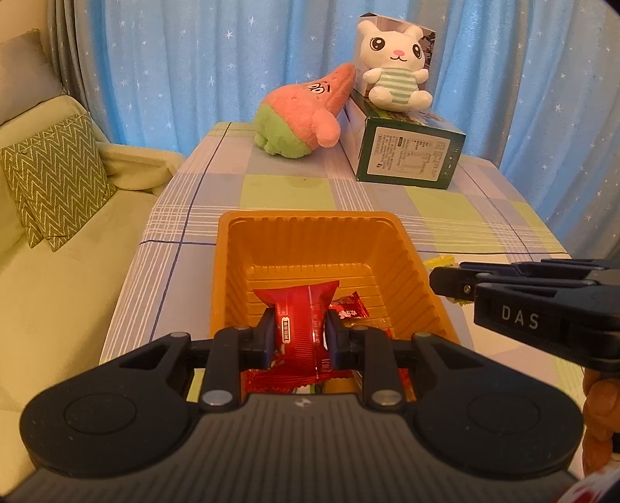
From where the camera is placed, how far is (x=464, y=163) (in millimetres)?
666

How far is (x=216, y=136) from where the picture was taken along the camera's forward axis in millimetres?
607

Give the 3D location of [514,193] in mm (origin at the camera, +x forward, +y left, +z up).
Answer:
(587, -541, 131)

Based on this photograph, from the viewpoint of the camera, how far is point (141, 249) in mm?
348

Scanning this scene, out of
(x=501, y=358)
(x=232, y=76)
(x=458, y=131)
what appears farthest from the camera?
(x=232, y=76)

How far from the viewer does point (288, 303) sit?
0.468ft

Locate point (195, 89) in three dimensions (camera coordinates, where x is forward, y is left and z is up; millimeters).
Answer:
(853, 370, 537)

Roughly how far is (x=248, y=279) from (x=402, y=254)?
17.9 cm

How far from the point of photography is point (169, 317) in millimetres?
284

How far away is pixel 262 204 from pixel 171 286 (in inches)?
7.55

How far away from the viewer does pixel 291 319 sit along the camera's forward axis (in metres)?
0.14

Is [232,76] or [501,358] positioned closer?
[501,358]

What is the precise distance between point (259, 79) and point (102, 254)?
72.3 cm

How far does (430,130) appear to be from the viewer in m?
0.45

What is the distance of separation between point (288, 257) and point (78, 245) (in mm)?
837

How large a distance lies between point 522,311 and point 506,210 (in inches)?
22.40

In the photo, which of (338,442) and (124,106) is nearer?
(338,442)

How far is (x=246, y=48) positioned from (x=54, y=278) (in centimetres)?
91.5

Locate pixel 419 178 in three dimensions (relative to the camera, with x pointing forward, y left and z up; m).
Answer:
(0.516, -0.226, 0.127)

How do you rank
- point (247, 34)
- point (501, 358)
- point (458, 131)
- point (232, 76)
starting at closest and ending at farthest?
point (501, 358) < point (458, 131) < point (247, 34) < point (232, 76)

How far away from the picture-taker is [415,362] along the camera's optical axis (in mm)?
87

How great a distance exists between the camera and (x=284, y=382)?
12.5cm
